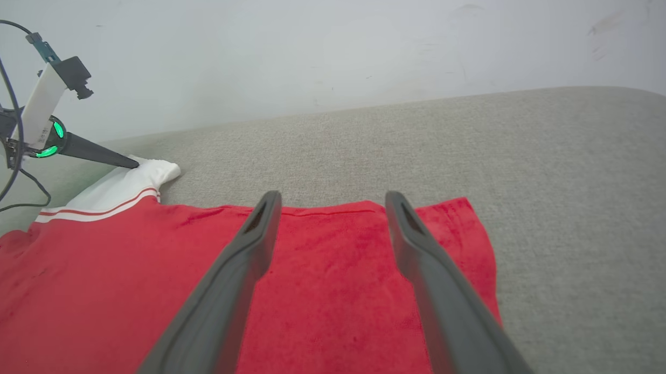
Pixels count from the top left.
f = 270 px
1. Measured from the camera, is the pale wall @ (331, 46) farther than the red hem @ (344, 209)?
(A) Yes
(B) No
A
